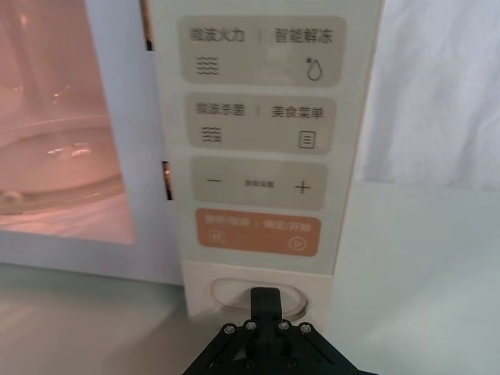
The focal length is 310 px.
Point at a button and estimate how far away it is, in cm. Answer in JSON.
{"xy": [223, 180], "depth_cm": 13.6}
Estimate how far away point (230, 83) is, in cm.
11.5
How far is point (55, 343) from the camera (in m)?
0.19
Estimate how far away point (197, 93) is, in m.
0.12
